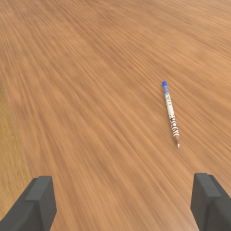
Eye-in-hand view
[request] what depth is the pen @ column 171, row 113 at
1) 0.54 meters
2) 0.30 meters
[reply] 2
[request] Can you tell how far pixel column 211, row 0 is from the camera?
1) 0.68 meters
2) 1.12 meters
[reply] 1
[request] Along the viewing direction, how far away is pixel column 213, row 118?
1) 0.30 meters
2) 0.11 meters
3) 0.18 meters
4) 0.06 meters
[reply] 1
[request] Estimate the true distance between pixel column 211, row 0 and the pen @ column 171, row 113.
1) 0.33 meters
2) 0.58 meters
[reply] 2
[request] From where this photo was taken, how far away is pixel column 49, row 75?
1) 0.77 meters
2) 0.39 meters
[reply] 2
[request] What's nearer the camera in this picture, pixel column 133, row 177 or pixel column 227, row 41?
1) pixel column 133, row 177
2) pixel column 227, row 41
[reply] 1
